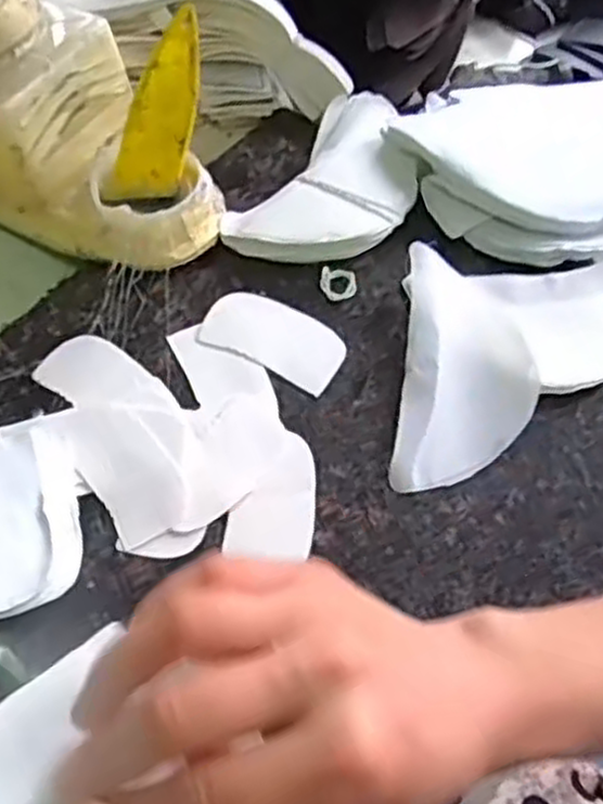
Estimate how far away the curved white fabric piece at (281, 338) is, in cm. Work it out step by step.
Endpoints: (210, 308), (339, 369)
Actual span ≈ 8.5 cm
Span in the image = √((339 − 210)² + (369 − 308)²) = 143 px
Focal length ≈ 820 px
Distance = focal length × actual span ÷ span in the image = 820 × 8.5 ÷ 143 = 48.7 cm
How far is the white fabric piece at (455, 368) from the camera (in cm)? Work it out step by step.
Endpoints: (425, 243), (406, 493)
Actual span ≈ 14.4 cm
Span in the image = √((425 − 406)² + (493 − 243)²) = 251 px
Distance = focal length × actual span ÷ span in the image = 820 × 14.4 ÷ 251 = 47.0 cm
